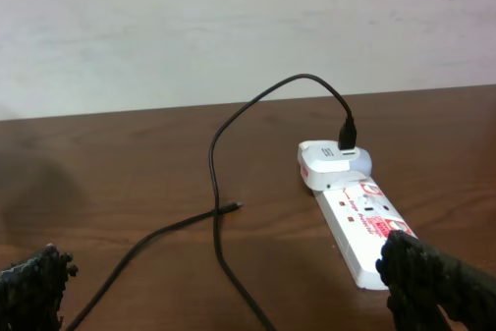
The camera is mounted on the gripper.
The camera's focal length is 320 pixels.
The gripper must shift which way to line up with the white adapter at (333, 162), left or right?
Right!
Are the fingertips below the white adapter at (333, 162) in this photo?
Yes.
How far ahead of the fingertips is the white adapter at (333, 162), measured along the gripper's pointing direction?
Around 221 mm forward.
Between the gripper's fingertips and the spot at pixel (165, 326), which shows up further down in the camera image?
In the camera image, the spot at pixel (165, 326) appears further down.
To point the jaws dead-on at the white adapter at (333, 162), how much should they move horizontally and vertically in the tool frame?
Move 123 mm right and 73 mm down.
